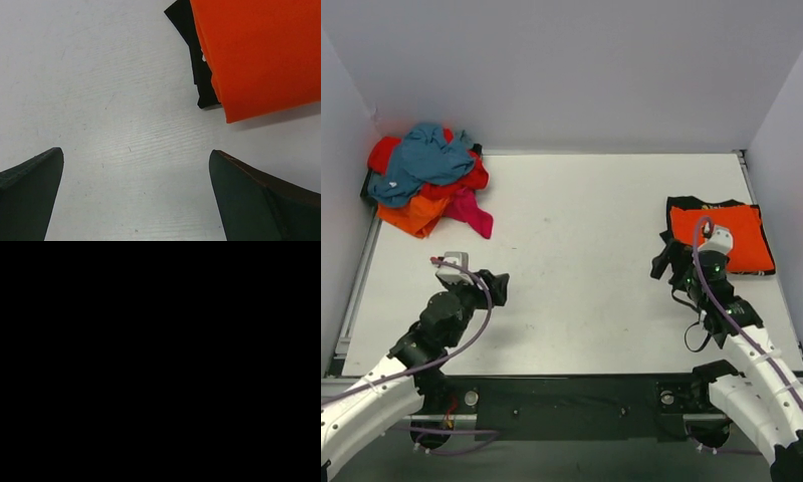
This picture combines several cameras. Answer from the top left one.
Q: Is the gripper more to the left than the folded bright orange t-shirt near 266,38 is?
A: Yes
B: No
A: A
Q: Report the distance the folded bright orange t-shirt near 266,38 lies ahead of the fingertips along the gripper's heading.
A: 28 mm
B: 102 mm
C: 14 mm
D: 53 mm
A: B
